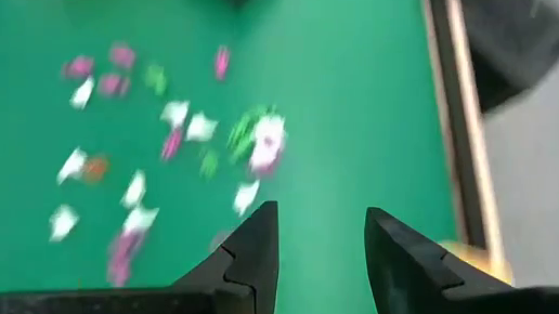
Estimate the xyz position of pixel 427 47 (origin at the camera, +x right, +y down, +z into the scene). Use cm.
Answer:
(21.5, -15.9, 50.4)

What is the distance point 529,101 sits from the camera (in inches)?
59.29

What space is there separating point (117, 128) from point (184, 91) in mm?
96

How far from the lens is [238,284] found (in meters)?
0.063

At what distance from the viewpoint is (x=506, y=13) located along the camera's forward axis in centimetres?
86.3

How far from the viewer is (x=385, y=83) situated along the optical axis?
48.7 cm

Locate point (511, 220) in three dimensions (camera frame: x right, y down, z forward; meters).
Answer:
(0.940, 0.256, 1.379)

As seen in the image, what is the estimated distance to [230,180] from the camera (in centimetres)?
44.3

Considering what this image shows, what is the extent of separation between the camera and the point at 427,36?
1.667 ft

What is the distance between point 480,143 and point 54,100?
56.6 cm

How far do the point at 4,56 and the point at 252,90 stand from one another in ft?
1.059

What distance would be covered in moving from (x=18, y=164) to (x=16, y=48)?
15.6 centimetres

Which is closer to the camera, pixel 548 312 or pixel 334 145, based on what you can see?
pixel 548 312

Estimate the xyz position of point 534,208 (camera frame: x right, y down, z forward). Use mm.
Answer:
(1047, 211, 1396)

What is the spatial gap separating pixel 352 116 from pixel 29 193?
1.355 ft

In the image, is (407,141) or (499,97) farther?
(499,97)

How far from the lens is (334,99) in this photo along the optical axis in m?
0.477

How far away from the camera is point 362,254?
0.432 m

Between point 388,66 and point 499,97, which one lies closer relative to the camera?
point 388,66

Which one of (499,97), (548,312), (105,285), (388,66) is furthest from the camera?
(499,97)

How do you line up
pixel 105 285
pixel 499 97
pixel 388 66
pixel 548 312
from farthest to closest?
pixel 499 97 → pixel 388 66 → pixel 105 285 → pixel 548 312

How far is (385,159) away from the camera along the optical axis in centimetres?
46.1

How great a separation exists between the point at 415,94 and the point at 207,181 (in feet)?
1.005
